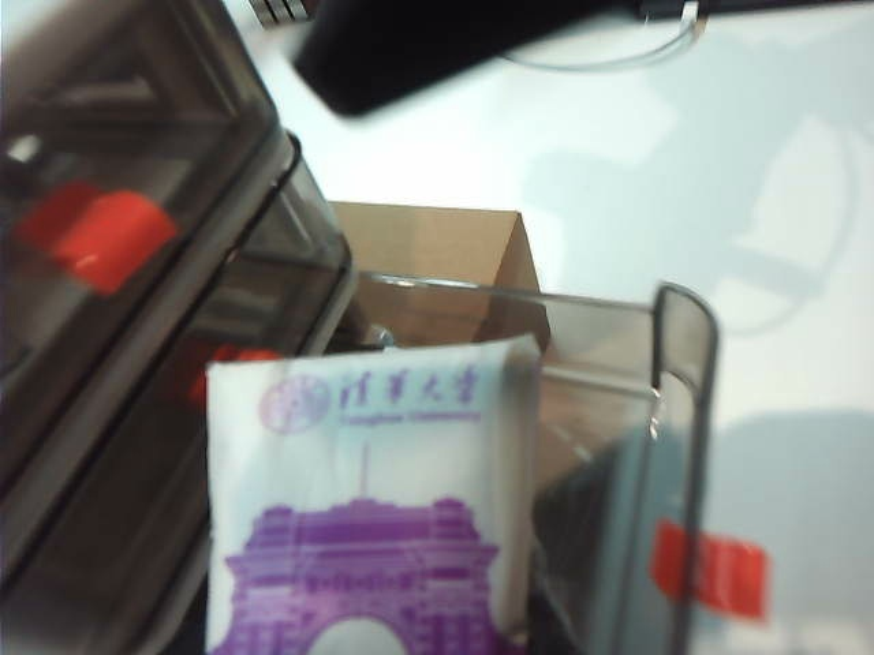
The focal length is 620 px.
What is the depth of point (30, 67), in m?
0.101
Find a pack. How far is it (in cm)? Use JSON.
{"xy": [369, 524], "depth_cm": 8.3}
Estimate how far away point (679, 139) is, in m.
0.399
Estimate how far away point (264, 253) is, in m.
0.156
